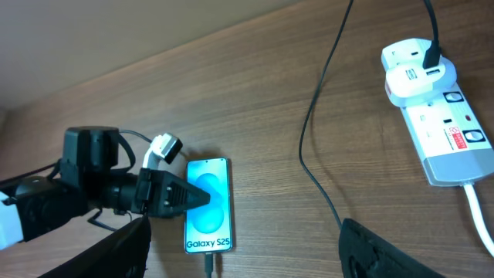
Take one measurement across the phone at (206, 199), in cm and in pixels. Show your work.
Real span ~ 14.4 cm
Edges: (204, 160), (209, 252)
Span in pixels = sqrt((209 - 204)**2 + (252 - 160)**2) = 92 px
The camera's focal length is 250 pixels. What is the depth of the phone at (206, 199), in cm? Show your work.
Distance = focal length * real span / span in pixels = 250 * 14.4 / 92 = 39.1 cm
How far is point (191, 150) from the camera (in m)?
0.47
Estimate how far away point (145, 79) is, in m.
0.61
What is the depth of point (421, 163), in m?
0.31
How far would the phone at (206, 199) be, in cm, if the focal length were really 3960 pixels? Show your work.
Distance = focal length * real span / span in pixels = 3960 * 14.4 / 92 = 619.8 cm
